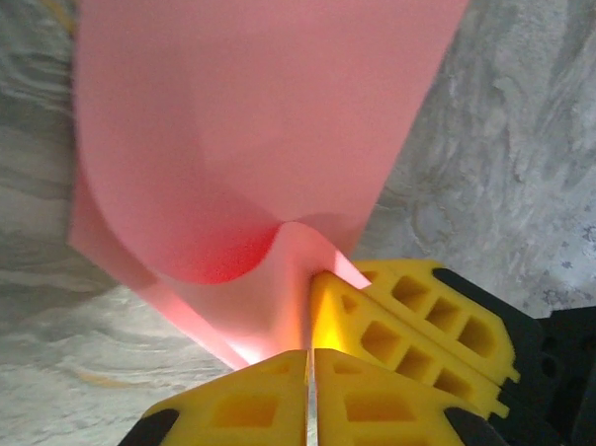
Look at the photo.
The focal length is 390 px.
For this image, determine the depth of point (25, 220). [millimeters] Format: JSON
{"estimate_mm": 68}
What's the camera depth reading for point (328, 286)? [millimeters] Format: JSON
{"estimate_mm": 125}
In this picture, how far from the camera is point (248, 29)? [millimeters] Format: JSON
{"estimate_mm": 78}
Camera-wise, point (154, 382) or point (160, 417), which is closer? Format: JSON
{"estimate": "point (160, 417)"}
